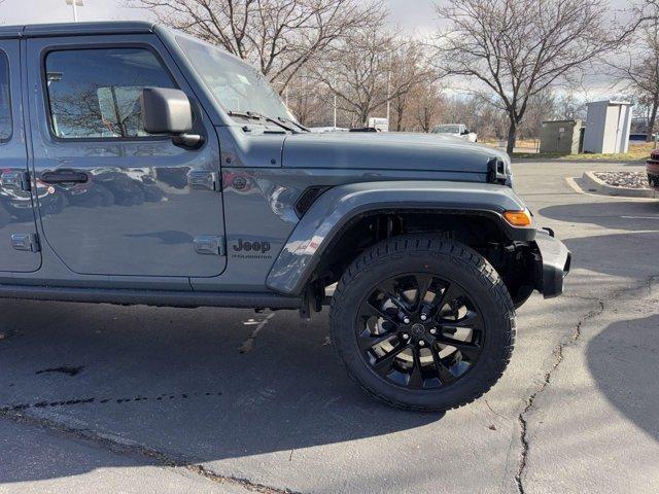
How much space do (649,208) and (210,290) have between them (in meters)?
8.93

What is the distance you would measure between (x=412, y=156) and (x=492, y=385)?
50.5 inches

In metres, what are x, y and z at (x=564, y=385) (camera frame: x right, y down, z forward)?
(1.42, 0.84, 3.04)

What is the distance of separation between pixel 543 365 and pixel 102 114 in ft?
10.3

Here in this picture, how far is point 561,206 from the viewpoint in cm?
945

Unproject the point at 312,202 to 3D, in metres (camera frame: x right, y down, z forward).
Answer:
(-0.09, -0.24, 2.70)

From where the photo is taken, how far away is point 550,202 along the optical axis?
1002cm

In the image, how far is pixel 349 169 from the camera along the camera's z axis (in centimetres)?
264

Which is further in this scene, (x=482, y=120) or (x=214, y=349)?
(x=482, y=120)

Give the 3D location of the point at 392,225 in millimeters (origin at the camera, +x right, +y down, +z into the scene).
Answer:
(370, -123, 2939)

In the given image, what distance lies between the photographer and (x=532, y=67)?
76.5ft

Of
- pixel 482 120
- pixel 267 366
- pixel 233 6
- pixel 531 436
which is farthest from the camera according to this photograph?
pixel 482 120

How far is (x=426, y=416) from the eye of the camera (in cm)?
276

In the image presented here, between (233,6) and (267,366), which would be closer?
(267,366)

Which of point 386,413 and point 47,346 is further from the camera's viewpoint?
point 47,346

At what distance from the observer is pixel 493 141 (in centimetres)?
5419

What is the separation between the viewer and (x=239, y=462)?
2.40 m

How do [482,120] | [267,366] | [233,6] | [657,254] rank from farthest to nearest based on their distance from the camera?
[482,120]
[233,6]
[657,254]
[267,366]

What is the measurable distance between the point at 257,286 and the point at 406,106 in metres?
33.0

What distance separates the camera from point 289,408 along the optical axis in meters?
2.86

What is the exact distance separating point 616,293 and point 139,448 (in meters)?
4.11

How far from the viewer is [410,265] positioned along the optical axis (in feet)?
8.50

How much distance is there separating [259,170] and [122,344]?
6.35ft
